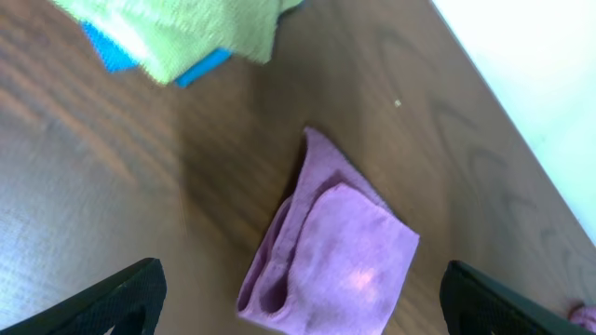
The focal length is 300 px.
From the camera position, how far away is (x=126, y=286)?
0.075m

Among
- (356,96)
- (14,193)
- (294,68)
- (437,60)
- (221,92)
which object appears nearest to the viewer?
(14,193)

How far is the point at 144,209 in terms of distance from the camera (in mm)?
202

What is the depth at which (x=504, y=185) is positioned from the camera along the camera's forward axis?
16.97 inches

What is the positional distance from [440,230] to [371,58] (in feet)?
0.707

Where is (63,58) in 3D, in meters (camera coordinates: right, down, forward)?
(-0.143, -0.066, 0.180)

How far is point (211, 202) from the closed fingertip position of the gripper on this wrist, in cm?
14.5

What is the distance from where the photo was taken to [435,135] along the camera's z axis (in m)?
0.354

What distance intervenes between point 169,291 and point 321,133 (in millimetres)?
174

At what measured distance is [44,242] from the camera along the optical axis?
17.6 cm

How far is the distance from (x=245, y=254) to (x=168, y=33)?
16.2 cm

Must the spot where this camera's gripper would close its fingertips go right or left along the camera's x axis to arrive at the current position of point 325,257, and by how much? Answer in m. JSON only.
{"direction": "right", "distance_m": 0.020}

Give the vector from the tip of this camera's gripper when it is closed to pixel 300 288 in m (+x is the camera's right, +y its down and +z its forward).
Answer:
(0.001, 0.050, 0.116)

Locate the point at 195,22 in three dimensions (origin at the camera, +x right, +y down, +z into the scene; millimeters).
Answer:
(-55, -76, 157)

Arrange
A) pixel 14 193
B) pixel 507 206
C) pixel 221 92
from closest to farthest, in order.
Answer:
pixel 14 193
pixel 221 92
pixel 507 206

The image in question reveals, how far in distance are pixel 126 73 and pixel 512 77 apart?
1.482 ft

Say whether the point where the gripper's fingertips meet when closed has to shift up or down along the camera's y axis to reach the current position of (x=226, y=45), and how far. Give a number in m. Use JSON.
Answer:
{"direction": "up", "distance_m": 0.103}

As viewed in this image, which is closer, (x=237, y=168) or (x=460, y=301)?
(x=460, y=301)

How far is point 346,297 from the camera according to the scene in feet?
0.812

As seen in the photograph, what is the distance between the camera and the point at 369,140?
302mm

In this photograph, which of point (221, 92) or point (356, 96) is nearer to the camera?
point (221, 92)

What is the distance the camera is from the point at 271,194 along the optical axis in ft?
0.817

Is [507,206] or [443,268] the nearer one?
[443,268]

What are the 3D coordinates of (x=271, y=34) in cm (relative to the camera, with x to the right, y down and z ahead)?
(-1.8, -8.3, 18.8)

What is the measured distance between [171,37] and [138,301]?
0.480 ft

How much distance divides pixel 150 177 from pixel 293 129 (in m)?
0.118

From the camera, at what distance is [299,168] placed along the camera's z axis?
0.860 ft
